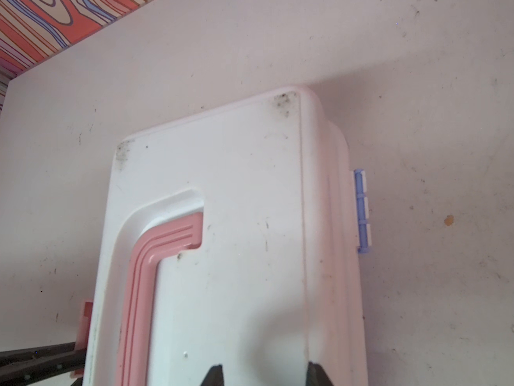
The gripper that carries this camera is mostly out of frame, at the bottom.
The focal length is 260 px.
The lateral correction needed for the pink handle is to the left.
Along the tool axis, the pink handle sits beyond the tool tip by 63 mm.
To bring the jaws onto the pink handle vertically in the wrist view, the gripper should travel 21 mm up.
